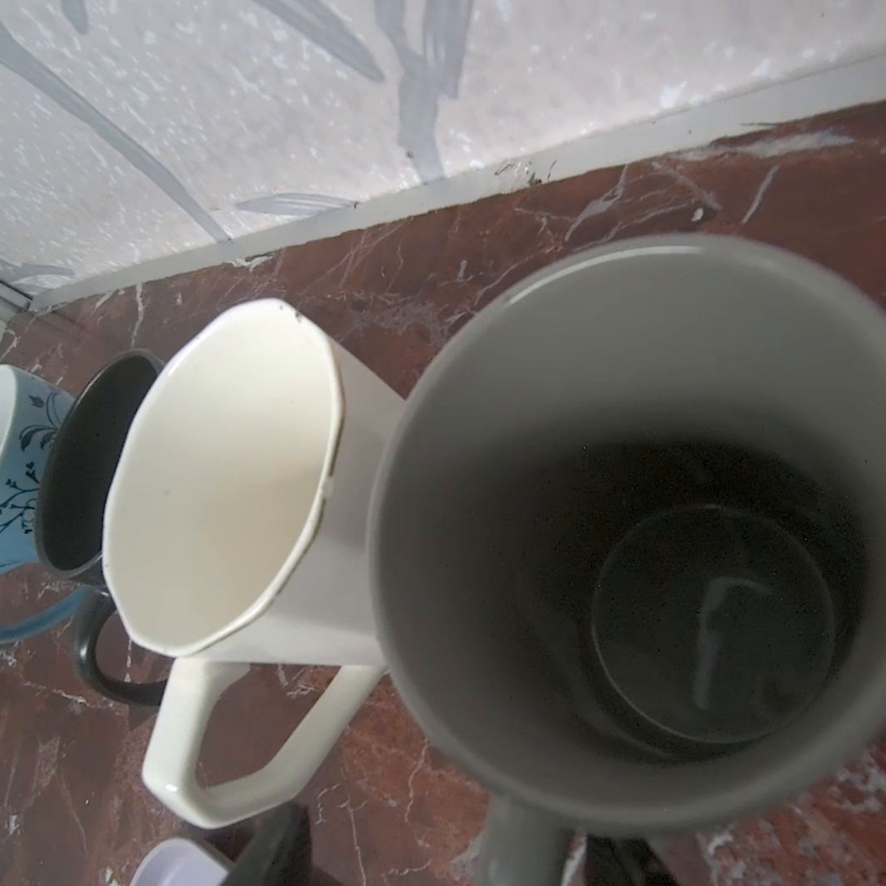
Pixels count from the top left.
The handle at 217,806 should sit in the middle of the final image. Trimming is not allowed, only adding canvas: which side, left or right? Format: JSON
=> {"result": "left"}
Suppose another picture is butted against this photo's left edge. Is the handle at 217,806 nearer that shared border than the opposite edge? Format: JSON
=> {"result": "yes"}
